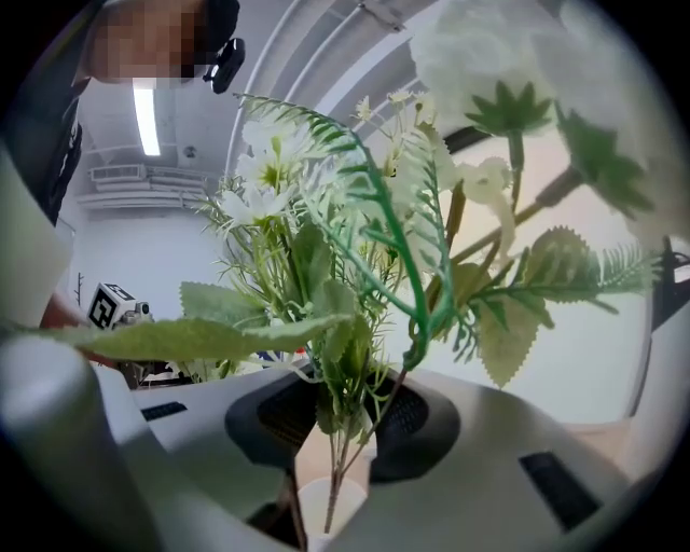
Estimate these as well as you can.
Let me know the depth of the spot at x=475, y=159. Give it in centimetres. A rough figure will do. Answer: Estimated at 52 centimetres.
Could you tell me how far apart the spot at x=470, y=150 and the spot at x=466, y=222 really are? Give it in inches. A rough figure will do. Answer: They're about 14 inches apart.
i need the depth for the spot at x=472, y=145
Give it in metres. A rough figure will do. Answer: Depth: 0.52 metres.
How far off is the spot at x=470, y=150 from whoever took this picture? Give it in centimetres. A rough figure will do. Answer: Around 53 centimetres.
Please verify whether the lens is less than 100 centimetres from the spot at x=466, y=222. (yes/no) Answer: Yes
